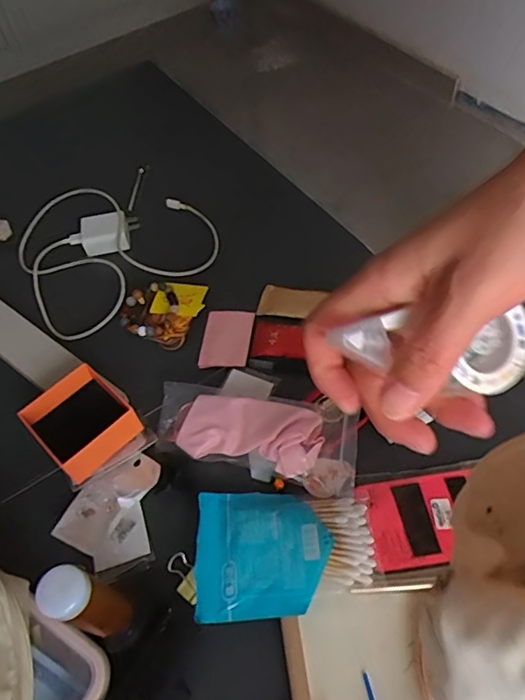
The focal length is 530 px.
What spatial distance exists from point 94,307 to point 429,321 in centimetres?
44.3

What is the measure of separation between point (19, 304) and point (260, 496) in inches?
13.68

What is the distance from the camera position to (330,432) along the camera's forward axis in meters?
0.49

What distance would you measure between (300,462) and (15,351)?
32.2 centimetres

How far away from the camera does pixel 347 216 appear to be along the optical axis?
66.22 inches

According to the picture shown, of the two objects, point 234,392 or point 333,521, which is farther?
point 234,392

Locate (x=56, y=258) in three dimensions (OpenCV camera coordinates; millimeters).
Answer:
(-247, -110, 633)

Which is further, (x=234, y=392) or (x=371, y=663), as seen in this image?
(x=234, y=392)

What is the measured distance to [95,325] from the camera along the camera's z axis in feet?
1.85

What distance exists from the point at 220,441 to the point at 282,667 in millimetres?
181

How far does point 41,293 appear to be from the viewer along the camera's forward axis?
0.60 meters

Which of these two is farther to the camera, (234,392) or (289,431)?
(234,392)

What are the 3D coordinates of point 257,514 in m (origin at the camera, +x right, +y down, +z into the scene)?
(-0.004, 0.135, 0.432)

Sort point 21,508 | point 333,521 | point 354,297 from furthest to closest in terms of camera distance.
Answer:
1. point 21,508
2. point 333,521
3. point 354,297

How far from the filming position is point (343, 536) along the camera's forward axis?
0.42 metres

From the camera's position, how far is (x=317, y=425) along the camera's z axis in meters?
0.46

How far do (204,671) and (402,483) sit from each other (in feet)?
0.71

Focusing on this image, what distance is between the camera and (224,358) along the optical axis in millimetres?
543

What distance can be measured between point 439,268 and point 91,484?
1.225 feet

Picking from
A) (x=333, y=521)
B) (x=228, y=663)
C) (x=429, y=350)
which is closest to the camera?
(x=429, y=350)

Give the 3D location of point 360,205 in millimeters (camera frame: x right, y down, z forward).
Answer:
(316, -465, 1695)

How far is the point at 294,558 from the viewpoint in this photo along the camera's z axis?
0.41 meters

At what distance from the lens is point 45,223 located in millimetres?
672
